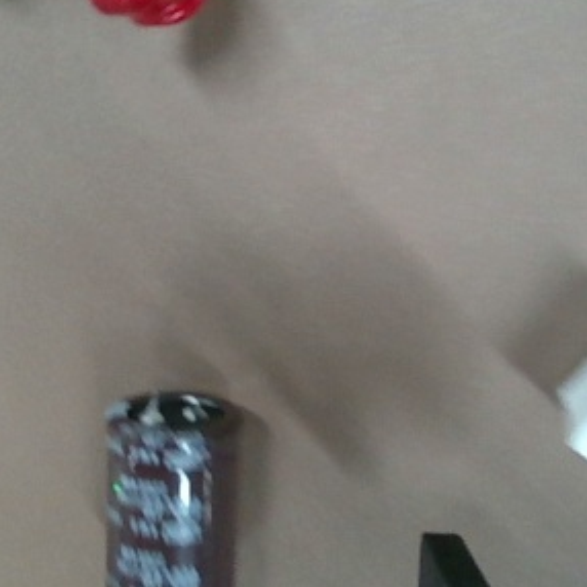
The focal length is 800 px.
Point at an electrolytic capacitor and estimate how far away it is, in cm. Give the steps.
Pixel: (171, 507)
Edge pixels: (107, 514), (235, 514)
Apparent size = 235 - 107 = 128 px
Actual size ≈ 2.7 cm
Distance = focal length · actual size / apparent size = 800 · 2.7 / 128 = 16.9 cm
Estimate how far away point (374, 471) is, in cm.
18.2
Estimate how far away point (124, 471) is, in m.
0.169
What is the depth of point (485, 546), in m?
0.179
